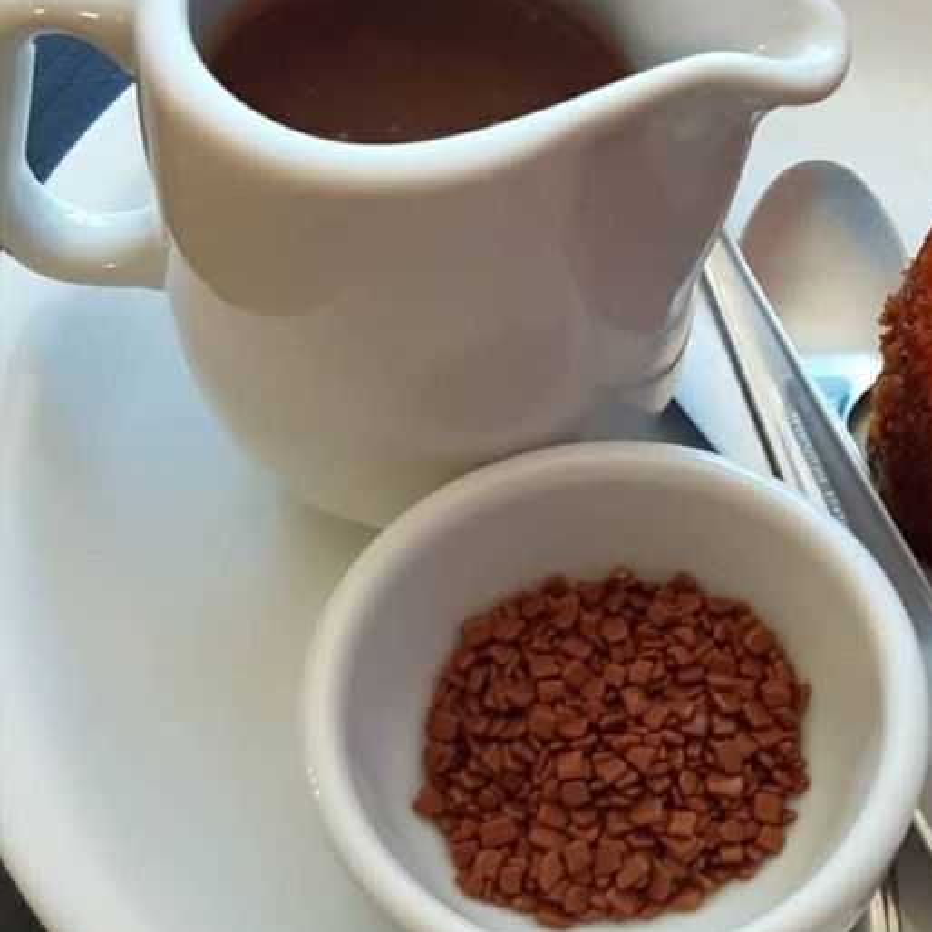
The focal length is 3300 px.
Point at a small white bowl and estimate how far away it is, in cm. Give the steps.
Pixel: (590, 541)
Endpoints: (316, 633), (912, 809)
Size in the image = √((912 − 316)² + (809 − 633)²) = 621 px
Actual size ≈ 7.6 cm
Distance from the camera = focal length × actual size / size in the image = 3300 × 7.6 / 621 = 40.4 cm
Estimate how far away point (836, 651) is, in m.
0.410
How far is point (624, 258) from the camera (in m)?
0.404
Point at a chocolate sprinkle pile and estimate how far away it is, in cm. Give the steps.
Pixel: (613, 749)
Endpoints: (416, 805), (805, 691)
Size in the image = √((805 − 416)² + (805 − 691)²) = 405 px
Actual size ≈ 5.0 cm
Distance from the camera = focal length × actual size / size in the image = 3300 × 5.0 / 405 = 40.7 cm
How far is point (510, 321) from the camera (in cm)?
40.1
